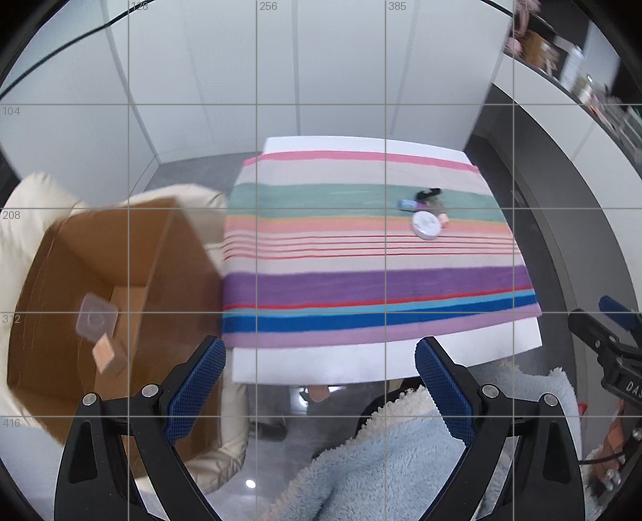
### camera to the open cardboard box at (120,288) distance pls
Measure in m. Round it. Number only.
0.39

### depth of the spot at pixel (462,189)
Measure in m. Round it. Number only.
0.49

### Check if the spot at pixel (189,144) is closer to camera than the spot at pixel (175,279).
No

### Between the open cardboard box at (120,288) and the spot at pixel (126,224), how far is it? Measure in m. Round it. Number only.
0.25

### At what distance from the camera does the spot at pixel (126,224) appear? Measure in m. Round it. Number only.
0.24

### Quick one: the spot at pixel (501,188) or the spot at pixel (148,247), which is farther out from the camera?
spot at pixel (501,188)

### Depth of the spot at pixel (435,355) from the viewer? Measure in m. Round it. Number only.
0.09

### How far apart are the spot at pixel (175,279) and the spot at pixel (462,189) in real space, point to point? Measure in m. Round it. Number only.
0.59

